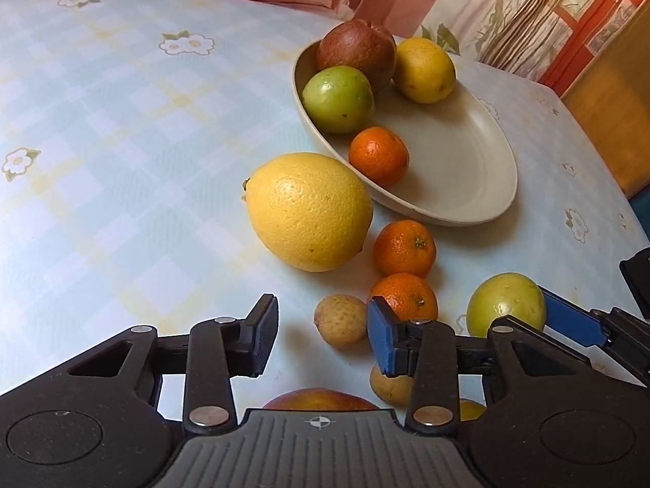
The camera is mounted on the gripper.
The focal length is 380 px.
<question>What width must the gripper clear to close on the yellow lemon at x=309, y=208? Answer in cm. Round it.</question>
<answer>Close to 5 cm.</answer>
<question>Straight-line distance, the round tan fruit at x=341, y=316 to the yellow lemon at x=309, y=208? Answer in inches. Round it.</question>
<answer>2 in</answer>
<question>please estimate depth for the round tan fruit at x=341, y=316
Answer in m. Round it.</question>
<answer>Roughly 0.17 m from the viewpoint.</answer>
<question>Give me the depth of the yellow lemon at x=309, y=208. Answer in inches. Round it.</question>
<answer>6 in.</answer>
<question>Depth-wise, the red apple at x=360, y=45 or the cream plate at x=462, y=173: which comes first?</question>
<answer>The red apple is nearer the lens.</answer>
